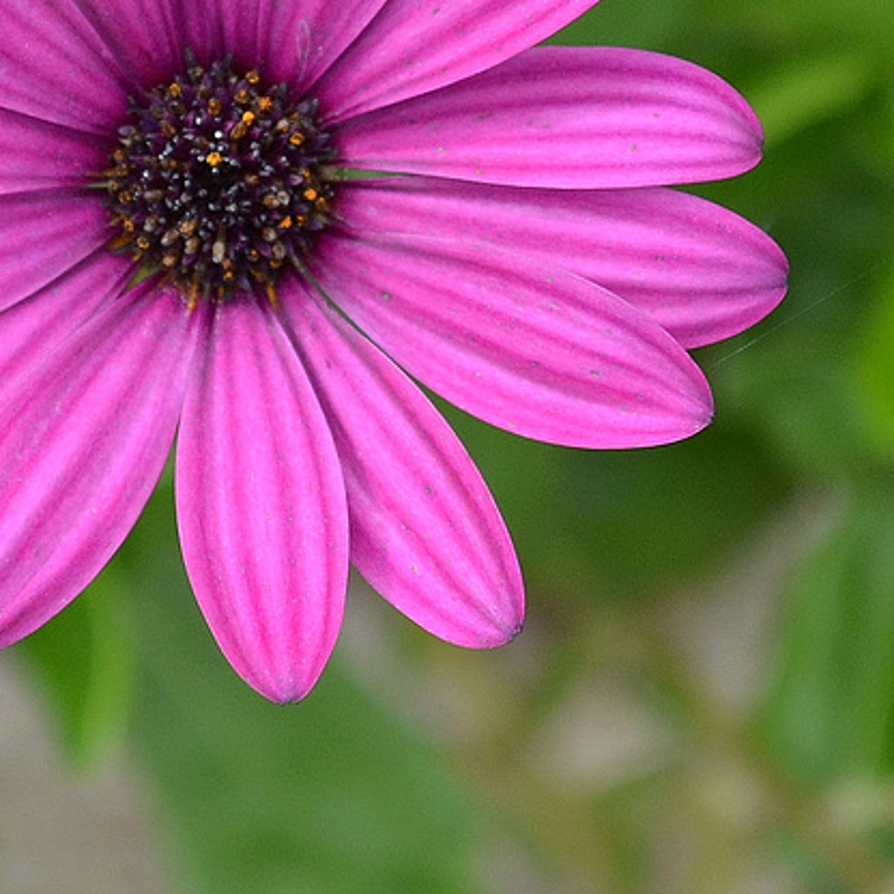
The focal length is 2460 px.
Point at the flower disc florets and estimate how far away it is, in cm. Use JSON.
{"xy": [220, 181], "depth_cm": 16.3}
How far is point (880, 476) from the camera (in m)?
0.24
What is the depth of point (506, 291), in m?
0.14
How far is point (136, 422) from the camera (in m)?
0.14
